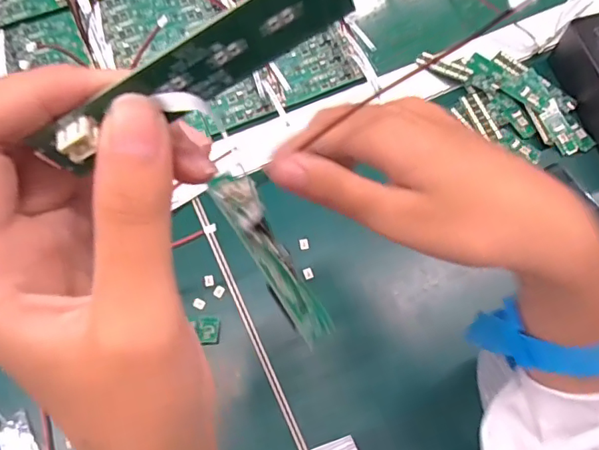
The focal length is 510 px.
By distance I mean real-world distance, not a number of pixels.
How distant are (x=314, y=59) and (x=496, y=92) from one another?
169mm

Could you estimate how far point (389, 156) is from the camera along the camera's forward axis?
196 mm

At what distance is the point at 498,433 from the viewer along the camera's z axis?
26.3cm

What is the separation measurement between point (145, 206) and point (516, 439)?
23.2cm

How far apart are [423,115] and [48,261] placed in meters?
0.14

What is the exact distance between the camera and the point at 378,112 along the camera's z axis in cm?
19.9

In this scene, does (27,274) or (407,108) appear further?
(407,108)

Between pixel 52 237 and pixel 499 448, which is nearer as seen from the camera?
pixel 52 237

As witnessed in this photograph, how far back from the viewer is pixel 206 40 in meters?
0.12

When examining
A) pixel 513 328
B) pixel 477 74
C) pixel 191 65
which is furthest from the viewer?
pixel 477 74

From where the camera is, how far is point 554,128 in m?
0.43

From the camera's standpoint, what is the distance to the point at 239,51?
120 mm

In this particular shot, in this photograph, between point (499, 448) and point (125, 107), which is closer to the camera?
point (125, 107)

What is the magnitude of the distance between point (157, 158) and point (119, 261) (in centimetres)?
2.6

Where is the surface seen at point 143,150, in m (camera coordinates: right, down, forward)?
(-0.037, -0.018, 0.121)

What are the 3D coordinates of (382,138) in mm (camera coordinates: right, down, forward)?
(33, -34, 197)

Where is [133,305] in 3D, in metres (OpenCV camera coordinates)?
(-0.039, 0.019, 0.120)

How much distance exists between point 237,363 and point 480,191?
257 mm

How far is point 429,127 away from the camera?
0.637 ft

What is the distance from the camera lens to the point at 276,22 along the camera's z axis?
116 mm

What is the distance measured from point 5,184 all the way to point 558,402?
256 mm

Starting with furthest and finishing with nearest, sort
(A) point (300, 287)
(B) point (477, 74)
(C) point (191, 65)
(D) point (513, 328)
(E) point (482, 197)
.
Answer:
(B) point (477, 74)
(D) point (513, 328)
(A) point (300, 287)
(E) point (482, 197)
(C) point (191, 65)

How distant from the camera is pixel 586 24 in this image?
42.1cm
